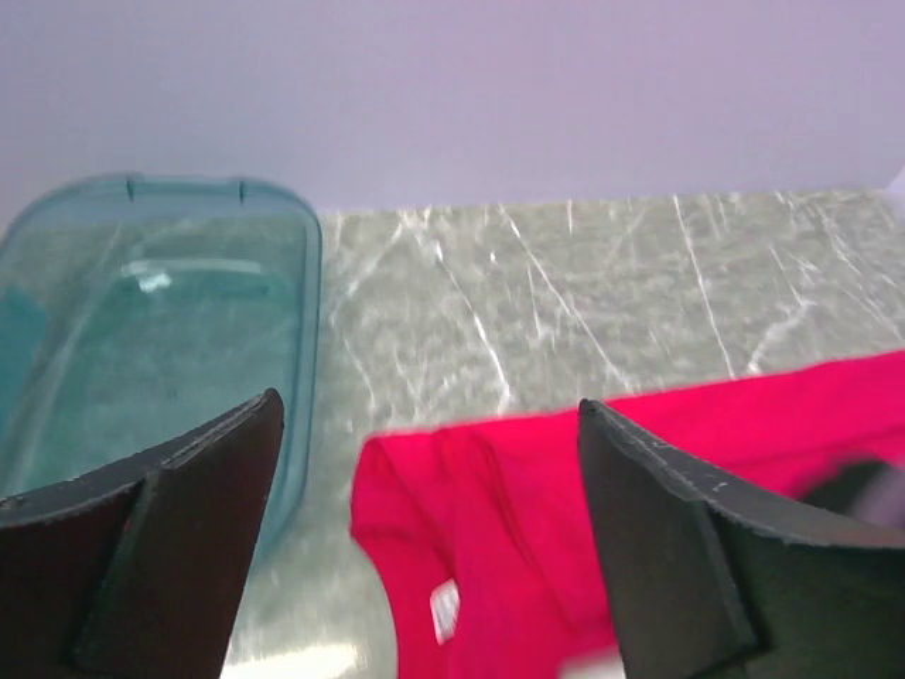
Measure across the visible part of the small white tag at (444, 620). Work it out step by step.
Physical span ≈ 3.7 cm
Edge pixels: (444, 583), (444, 641)
Apparent span = 641 − 583 = 58 px
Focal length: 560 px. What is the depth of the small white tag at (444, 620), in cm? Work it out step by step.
Distance from the camera = focal length × physical span ÷ apparent span = 560 × 3.7 ÷ 58 = 35.7 cm
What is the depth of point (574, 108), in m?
0.589
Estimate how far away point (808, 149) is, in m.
0.711
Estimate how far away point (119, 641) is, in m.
0.079
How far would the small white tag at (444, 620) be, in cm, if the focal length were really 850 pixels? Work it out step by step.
Distance from the camera = focal length × physical span ÷ apparent span = 850 × 3.7 ÷ 58 = 54.2 cm
